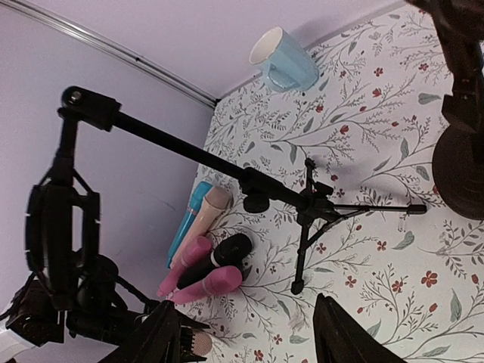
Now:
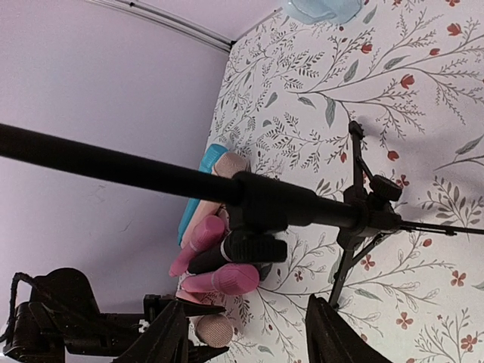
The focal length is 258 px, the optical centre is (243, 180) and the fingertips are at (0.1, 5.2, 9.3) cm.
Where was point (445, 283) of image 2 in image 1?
[373, 250]
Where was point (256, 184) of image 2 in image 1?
[254, 173]
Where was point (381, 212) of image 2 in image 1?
[321, 199]
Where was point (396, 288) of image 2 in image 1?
[342, 261]
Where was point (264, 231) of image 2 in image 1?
[258, 195]
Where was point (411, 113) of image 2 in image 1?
[346, 150]
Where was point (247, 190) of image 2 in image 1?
[251, 175]
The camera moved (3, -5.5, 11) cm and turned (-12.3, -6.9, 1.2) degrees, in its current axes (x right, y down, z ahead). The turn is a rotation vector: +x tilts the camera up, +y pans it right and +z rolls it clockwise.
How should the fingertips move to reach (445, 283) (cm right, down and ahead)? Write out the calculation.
In image 1: (373, 250)
Lens distortion: too large to triangulate
Depth by eye ≈ 13.8 cm
Right of the camera ≈ 14.8 cm
Down from the camera ≈ 7.5 cm
From the fingertips = (right, down, depth) - fingertips = (14.8, 7.5, 13.8) - (0.1, 5.2, 9.3) = (14.7, 2.3, 4.5) cm
Between the fingers? no
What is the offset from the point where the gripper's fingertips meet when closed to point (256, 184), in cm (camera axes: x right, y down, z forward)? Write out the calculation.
In image 1: (254, 173)
Lens distortion: small
Without the rotation = (254, 173) rotated by (12.3, 6.9, -1.2) degrees = (286, 115)
Disparity in y = 115 - 184 = -69 px
Pixels from centre = 115 - 180 = -65 px
Depth = (focal length · move down - pixels from centre · move ahead) / disparity = (258 · (-5.5) - (-65) · 11) / (-69) = (-1419 - (-715)) / (-69) = -704 / (-69) = 10.2 cm
Right of the camera = (x - centre x) · depth / focal length = (256 - 243) · 10.2 / 258 = 0.5 cm
Down from the camera = (y - centre y) · depth / focal length = (184 - 180) · 10.2 / 258 = 0.2 cm
From the fingertips = (right, down, depth) - fingertips = (0.5, 0.2, 10.2) - (0.1, 5.2, 9.3) = (0.4, -5.0, 0.9) cm
Between the fingers? no
